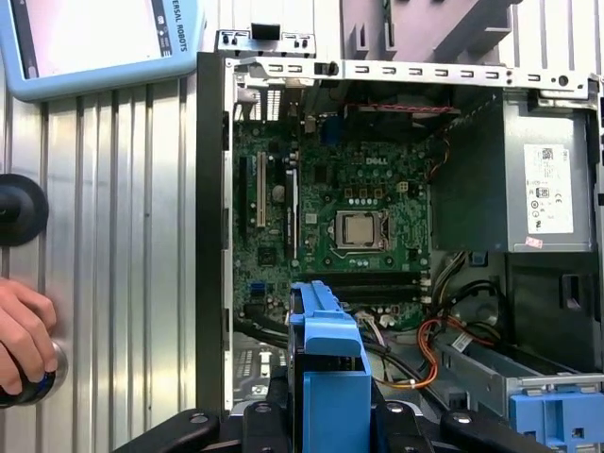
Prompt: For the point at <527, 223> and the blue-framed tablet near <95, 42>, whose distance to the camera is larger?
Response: blue-framed tablet near <95, 42>

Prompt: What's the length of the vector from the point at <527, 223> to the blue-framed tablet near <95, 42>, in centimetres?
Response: 48.4

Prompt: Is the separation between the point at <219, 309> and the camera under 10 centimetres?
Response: No.

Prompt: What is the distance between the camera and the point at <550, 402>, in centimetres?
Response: 30.2

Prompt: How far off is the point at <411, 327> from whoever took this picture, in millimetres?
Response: 448

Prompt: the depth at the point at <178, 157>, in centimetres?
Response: 44.8

